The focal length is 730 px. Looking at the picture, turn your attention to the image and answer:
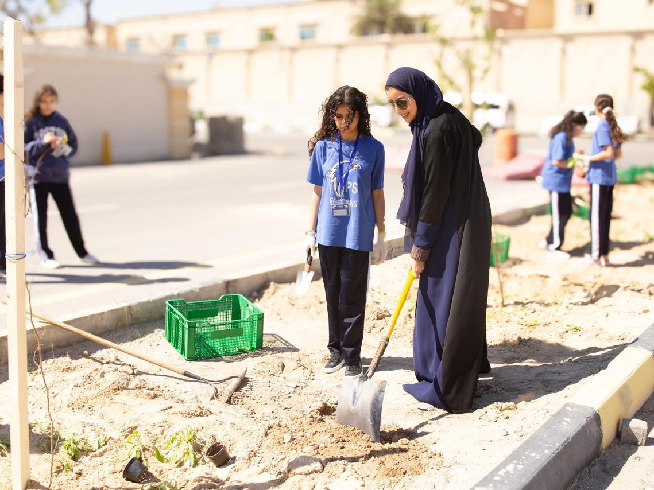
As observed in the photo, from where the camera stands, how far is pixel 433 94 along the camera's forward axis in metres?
4.24

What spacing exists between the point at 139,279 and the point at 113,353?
2.29 metres

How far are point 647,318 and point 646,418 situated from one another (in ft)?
5.87

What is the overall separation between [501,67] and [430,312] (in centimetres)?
4147

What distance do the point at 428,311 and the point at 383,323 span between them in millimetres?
1472

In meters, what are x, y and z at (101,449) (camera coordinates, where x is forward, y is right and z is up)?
(3.77, -1.16, -1.05)

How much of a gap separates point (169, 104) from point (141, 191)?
8762 mm

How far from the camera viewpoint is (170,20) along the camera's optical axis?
64236 mm

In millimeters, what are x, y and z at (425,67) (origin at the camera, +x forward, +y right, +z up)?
(45447, 6113, 10963)

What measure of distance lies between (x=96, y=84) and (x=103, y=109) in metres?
0.75

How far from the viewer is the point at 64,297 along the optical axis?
664cm

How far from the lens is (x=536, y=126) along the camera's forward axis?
138 ft

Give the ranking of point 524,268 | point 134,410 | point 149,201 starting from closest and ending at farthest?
point 134,410 → point 524,268 → point 149,201

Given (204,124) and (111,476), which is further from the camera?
(204,124)

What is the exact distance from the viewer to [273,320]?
19.9 ft

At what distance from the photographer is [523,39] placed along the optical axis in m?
42.4

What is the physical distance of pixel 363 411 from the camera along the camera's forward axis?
3954 millimetres

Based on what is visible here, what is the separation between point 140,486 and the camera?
3.47 metres

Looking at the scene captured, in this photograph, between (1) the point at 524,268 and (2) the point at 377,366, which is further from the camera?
(1) the point at 524,268

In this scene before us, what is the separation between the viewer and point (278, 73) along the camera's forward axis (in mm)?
51700

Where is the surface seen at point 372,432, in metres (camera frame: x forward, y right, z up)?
(3.89, 0.24, -0.99)

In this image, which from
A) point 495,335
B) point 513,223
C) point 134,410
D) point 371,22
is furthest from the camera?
point 371,22
